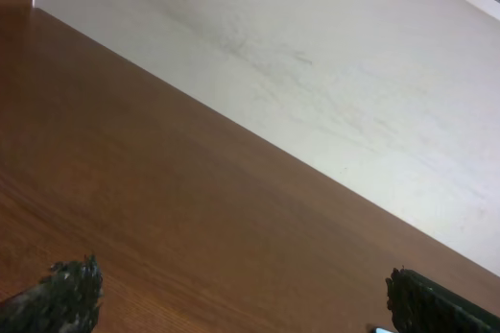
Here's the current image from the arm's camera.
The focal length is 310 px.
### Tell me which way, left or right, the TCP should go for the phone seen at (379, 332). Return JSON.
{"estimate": "right"}

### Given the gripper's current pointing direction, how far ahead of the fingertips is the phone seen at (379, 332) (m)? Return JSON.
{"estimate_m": 0.165}

